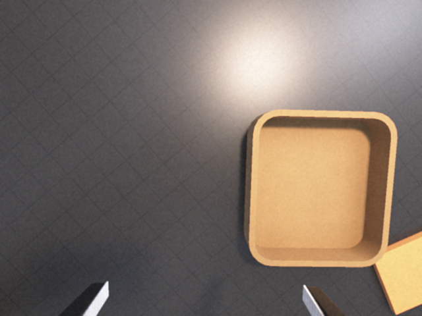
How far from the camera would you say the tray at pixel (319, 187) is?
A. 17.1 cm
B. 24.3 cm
B
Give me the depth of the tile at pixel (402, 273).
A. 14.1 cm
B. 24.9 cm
B
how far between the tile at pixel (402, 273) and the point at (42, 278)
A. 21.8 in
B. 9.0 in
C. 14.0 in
C
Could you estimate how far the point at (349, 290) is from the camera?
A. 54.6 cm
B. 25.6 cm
B
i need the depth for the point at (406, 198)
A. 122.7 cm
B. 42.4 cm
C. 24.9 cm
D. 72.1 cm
C
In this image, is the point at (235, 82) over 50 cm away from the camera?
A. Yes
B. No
B
